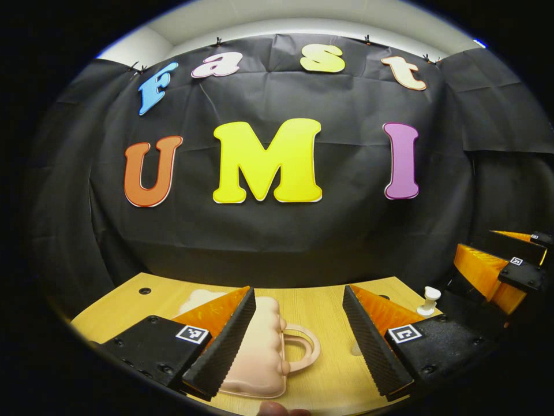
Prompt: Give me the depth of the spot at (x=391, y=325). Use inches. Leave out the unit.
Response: 2.4

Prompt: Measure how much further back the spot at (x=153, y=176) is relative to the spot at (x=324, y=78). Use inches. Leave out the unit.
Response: 3.3

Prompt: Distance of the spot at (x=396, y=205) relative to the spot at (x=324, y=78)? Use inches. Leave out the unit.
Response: 23.7

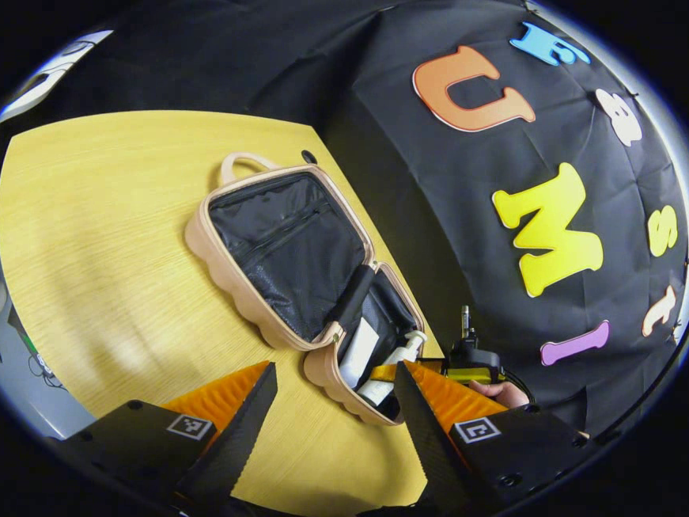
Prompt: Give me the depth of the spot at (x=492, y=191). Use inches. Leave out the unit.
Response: 20.3

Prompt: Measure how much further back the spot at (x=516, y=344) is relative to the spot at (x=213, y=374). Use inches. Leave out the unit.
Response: 16.9

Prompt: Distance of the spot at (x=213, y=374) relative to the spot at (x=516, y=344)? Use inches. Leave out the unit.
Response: 32.7

